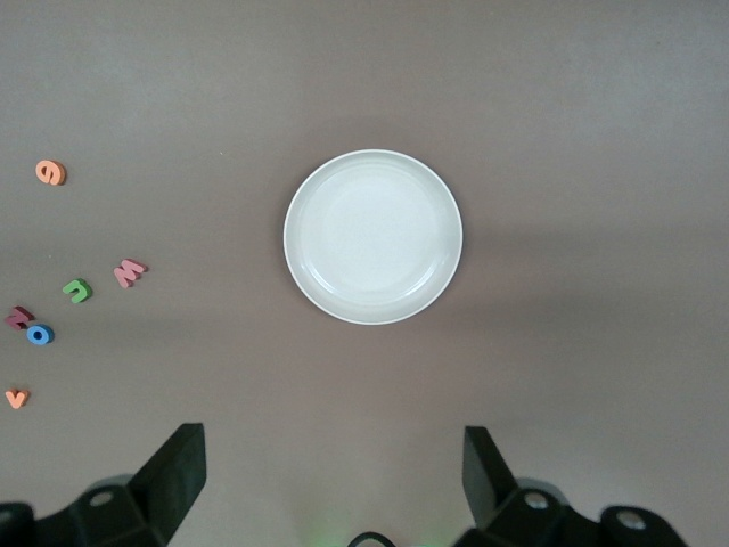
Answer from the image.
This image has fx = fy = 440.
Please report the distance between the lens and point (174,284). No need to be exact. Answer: 52cm.
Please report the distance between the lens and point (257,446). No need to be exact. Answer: 59cm.
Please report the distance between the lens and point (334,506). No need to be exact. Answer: 62cm.
